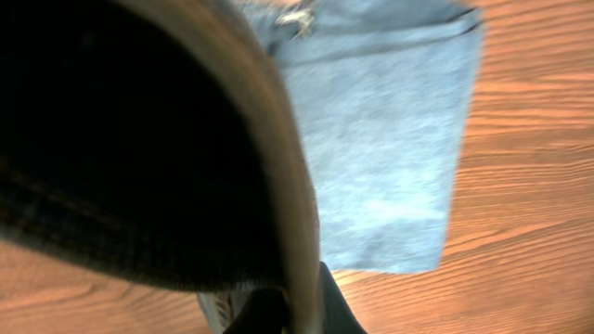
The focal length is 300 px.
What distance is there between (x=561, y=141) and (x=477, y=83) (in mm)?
124

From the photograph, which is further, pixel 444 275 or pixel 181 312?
pixel 444 275

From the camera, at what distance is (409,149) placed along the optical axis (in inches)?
10.81

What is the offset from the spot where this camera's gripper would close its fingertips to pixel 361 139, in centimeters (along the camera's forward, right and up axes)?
(16.9, 5.6, 5.9)

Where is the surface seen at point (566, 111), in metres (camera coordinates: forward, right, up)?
(0.302, 0.271, 0.057)

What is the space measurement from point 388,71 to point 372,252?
171 mm

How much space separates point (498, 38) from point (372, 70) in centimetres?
12.4

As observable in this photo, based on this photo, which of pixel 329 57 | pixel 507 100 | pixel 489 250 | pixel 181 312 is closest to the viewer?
pixel 329 57

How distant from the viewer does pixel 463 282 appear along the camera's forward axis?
35.5cm

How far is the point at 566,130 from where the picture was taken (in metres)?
0.309

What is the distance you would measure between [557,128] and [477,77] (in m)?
0.112

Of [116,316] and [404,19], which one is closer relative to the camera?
[404,19]

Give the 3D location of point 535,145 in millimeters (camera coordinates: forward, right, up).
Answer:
(309, 245, 24)

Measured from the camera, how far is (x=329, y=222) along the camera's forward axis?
0.286 meters

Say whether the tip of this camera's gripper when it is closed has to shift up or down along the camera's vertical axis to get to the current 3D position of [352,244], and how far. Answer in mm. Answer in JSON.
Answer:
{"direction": "down", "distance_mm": 40}

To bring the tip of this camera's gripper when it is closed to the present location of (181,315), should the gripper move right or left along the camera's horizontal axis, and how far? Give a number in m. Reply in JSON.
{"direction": "left", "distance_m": 0.124}

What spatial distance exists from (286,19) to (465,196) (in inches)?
9.86

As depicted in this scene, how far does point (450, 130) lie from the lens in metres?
0.280

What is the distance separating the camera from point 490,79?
0.921ft

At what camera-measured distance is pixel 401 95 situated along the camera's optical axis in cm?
26.3

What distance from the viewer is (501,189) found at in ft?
1.053

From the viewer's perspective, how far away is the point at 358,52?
0.255 meters

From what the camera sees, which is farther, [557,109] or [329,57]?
[557,109]

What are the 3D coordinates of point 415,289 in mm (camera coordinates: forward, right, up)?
(348, 135, -140)

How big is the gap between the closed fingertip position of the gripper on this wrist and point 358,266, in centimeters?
22.2

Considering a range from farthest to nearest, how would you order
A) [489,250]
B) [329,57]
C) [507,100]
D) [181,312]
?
[489,250] → [181,312] → [507,100] → [329,57]
